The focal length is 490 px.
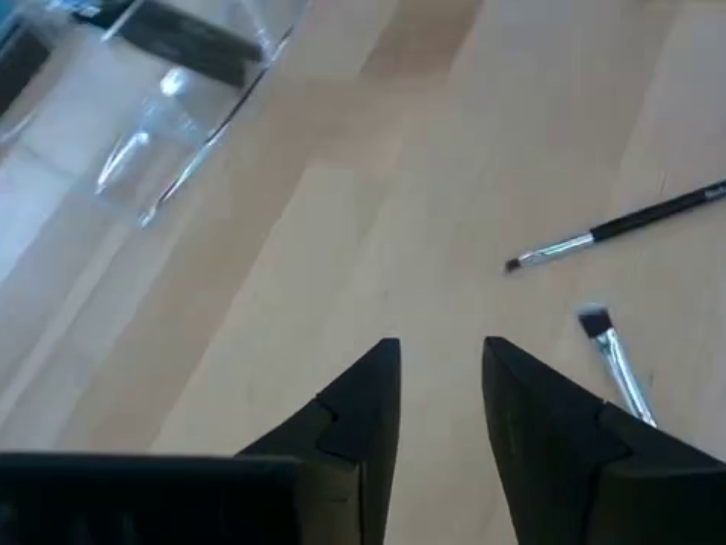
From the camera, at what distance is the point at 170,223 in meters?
0.259

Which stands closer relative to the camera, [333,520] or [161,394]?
[333,520]

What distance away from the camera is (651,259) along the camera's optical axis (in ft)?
0.607

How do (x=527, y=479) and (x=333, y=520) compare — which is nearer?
(x=333, y=520)

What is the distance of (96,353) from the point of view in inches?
9.44

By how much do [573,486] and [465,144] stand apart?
0.191 metres

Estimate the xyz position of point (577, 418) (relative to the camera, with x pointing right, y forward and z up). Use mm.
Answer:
(30, 67, -20)

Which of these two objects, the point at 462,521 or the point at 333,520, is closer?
the point at 333,520

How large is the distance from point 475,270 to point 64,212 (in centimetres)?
23.4

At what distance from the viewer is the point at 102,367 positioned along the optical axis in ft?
0.773

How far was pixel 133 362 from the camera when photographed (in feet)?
0.761

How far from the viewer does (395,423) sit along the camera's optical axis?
0.093 m

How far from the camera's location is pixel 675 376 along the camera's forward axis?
16.7 centimetres

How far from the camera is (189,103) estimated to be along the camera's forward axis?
0.290 meters

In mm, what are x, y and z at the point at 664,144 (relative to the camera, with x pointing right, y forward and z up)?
(128, 201, 54)

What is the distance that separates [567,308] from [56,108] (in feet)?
1.089

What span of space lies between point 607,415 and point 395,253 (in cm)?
15.4

